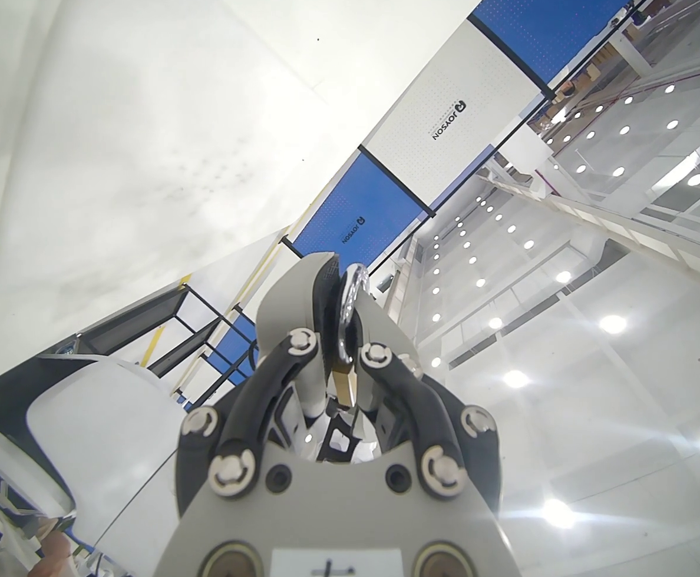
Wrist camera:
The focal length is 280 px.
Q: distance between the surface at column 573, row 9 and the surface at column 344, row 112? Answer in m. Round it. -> 3.15 metres.
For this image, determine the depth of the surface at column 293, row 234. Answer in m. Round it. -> 3.80 metres.
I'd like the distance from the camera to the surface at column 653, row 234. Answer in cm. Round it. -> 638 centimetres.
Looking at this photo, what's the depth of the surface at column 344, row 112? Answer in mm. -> 390 millimetres.
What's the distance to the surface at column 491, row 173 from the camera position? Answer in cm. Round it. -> 1100 centimetres.
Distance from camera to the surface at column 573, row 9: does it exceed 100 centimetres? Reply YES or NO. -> YES.
